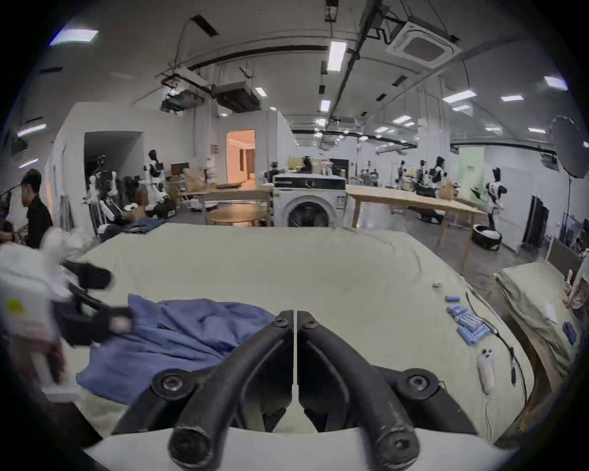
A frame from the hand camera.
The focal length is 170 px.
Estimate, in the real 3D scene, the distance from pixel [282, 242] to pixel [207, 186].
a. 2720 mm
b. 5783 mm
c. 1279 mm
c
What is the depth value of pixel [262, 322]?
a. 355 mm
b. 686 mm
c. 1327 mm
a
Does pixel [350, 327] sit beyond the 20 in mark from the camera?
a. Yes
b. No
b
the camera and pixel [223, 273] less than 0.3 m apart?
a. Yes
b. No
b
